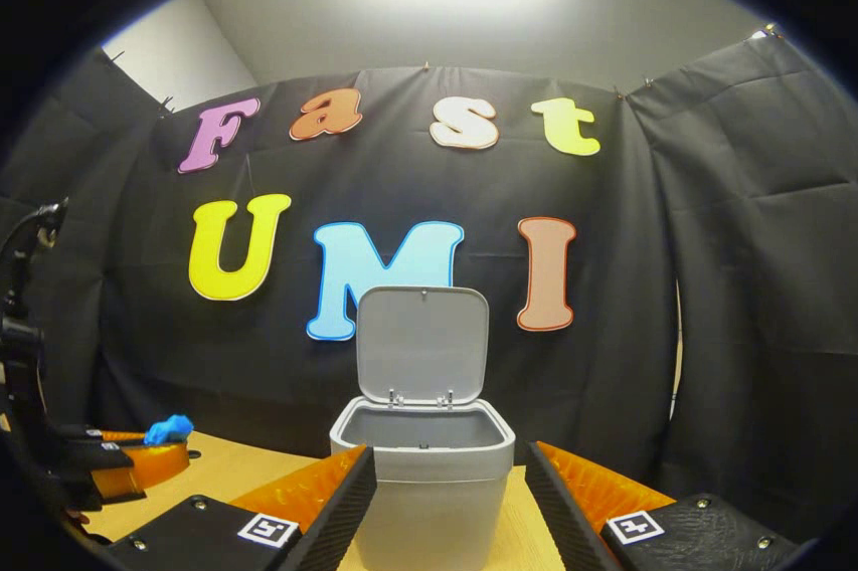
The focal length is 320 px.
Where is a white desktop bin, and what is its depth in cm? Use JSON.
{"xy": [435, 432], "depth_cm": 47.5}
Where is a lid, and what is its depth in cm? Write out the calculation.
Pixel: (421, 322)
Endpoints: (357, 343), (486, 347)
Size in the image = √((486 - 357)² + (347 - 343)²) = 129 px
Real size ≈ 19.1 cm
Depth = focal length · real size / size in the image = 320 · 19.1 / 129 = 47.4 cm
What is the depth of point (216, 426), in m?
0.66
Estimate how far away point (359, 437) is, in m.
0.43
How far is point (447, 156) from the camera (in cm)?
72.2
